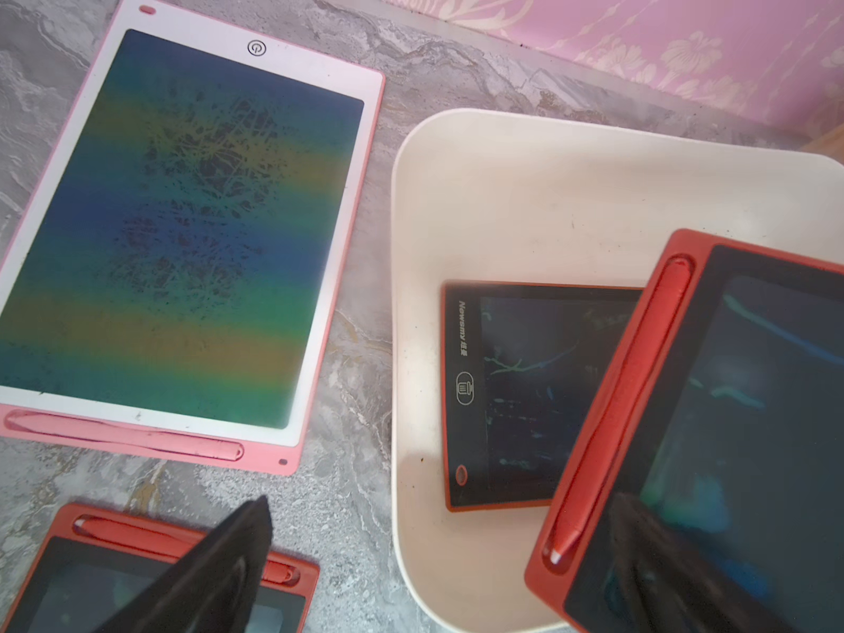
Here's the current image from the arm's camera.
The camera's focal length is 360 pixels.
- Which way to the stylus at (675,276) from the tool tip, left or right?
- That's right.
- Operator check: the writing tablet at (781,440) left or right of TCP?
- I'd say right.
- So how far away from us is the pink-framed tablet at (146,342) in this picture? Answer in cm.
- The depth is 21.6 cm.
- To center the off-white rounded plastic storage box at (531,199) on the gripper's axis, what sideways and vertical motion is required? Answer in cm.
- Translate 7.2 cm right and 3.5 cm up.
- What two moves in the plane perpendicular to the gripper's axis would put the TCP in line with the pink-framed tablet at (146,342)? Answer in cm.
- Go 17.9 cm left and 2.5 cm down.
